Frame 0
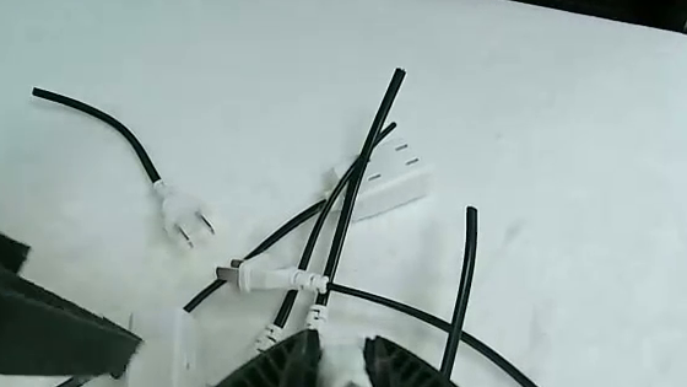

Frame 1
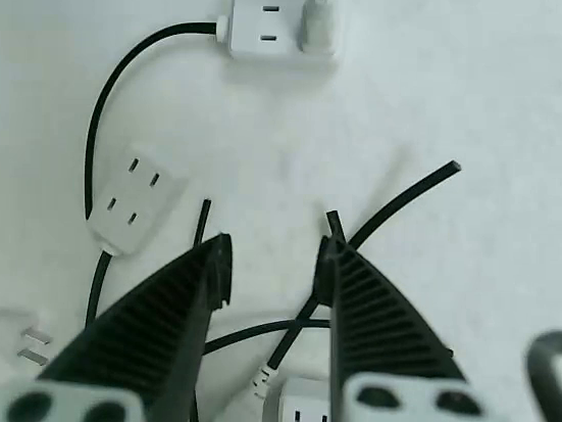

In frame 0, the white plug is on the left.
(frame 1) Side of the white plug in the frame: left.
